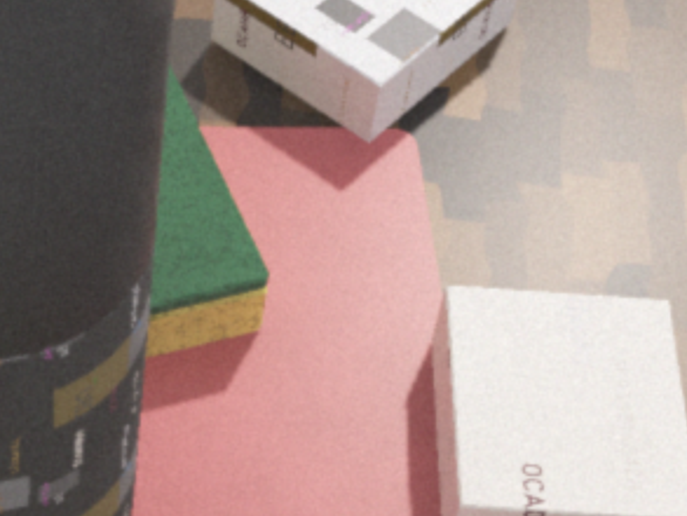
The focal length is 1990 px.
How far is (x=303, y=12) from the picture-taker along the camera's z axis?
71.8 centimetres

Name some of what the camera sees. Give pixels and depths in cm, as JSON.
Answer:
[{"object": "box", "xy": [366, 3], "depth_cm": 72.5}]

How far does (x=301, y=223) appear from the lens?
0.694 metres

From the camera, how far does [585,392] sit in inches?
24.58

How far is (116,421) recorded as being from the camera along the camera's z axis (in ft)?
1.650

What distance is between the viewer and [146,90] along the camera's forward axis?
0.417 m
